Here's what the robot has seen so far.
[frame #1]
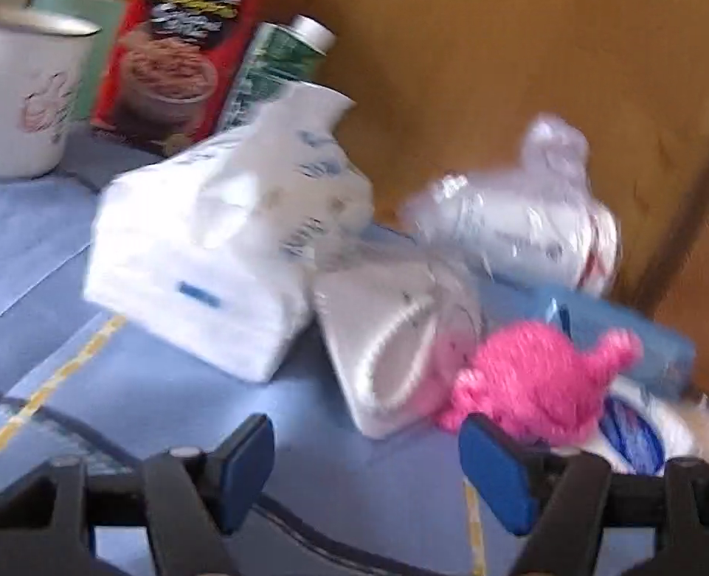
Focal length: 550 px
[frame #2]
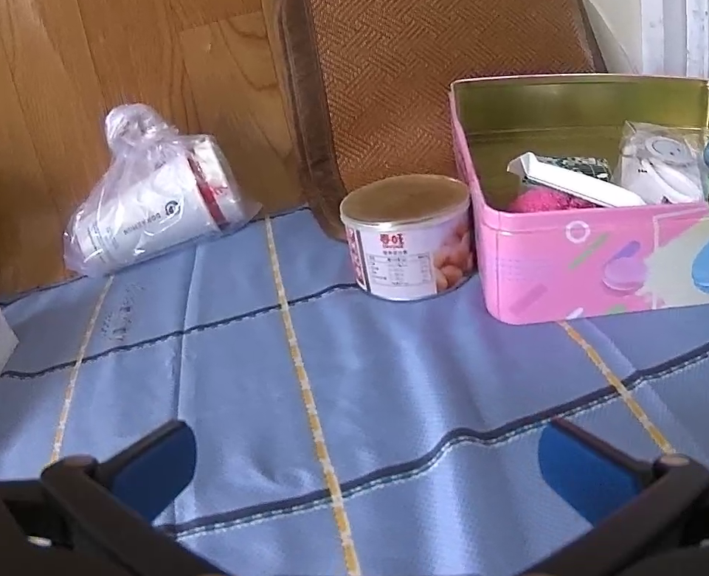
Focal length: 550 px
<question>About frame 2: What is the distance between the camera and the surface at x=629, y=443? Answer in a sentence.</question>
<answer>The camera is 0.220 metres from the surface at x=629, y=443.</answer>
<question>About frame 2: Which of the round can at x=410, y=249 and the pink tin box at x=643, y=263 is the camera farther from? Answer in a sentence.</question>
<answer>The round can sits farther back.</answer>
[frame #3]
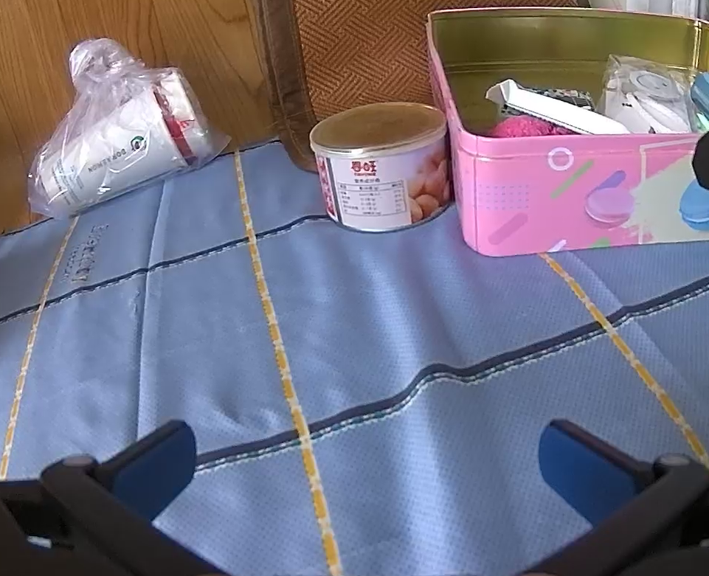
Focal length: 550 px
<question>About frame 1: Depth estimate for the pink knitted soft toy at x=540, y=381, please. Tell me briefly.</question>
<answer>About 0.211 metres.</answer>
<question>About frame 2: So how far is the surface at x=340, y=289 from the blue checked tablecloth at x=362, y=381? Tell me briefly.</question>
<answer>Approximately 0.096 metres.</answer>
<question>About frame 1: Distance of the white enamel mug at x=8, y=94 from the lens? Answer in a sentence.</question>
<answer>The depth is 0.229 metres.</answer>
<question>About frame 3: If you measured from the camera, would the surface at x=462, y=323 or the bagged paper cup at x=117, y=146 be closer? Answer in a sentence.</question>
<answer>It looks like the surface at x=462, y=323 is nearer.</answer>
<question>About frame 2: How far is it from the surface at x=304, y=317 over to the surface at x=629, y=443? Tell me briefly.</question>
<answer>Approximately 0.212 metres.</answer>
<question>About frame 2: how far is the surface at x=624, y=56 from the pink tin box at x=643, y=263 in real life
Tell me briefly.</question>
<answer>About 0.508 metres apart.</answer>
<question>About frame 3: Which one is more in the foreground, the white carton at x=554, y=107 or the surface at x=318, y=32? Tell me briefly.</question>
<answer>The white carton at x=554, y=107.</answer>
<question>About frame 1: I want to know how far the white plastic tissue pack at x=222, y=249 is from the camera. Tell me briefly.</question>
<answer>Maybe 0.186 metres.</answer>
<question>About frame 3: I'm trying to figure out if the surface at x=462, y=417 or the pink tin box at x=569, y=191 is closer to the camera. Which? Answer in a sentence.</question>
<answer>It's the surface at x=462, y=417.</answer>
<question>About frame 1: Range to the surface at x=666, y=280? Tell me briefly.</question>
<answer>About 0.488 metres.</answer>
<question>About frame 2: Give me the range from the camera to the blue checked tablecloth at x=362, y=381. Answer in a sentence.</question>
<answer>I'd say 0.290 metres.</answer>
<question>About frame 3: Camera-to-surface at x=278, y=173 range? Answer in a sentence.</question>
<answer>It's 0.423 metres away.</answer>
